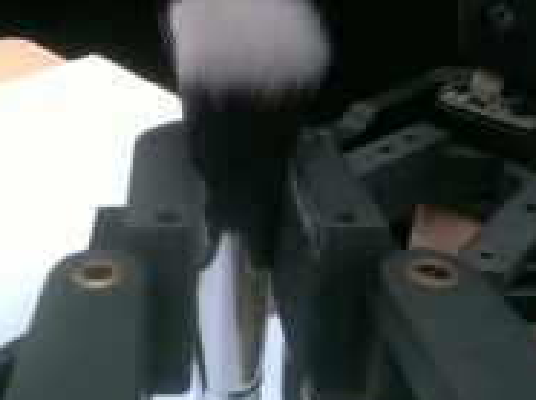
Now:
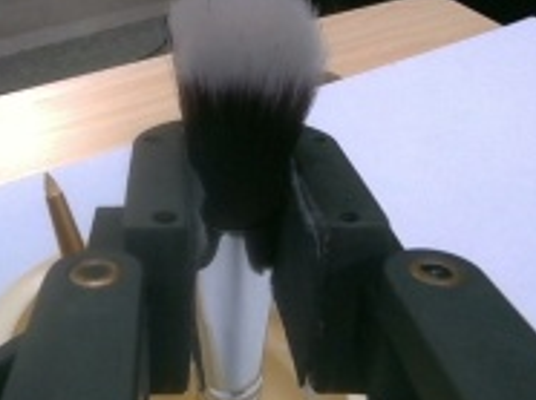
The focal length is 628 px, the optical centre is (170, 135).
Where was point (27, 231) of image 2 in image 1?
out of view
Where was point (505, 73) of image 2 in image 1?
[44, 108]
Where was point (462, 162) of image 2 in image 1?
out of view
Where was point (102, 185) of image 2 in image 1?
out of view
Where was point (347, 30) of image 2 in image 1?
out of view
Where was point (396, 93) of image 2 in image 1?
out of view
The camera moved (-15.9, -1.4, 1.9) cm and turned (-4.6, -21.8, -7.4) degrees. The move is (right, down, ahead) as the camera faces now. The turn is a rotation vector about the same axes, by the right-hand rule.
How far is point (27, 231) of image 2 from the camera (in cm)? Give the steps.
In image 1: out of view, so can't triangulate
Estimated depth ≈ 29.6 cm
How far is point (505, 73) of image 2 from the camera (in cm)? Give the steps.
In image 1: (44, 108)
Lens distortion: small
Corrected for the turn = (44, 108) rotated by (4.6, 21.8, 7.4) degrees = (293, 56)
Shift in x = 293 - 505 = -212 px
Pixels from centre = 293 - 170 = 123 px
Depth = (focal length × move right - pixels from centre × move ahead) / shift = (628 × (-15.9) - 123 × 1.9) / (-212) = (-9985.2 - 233.7) / (-212) = -10218.9 / (-212) = 48.2 cm
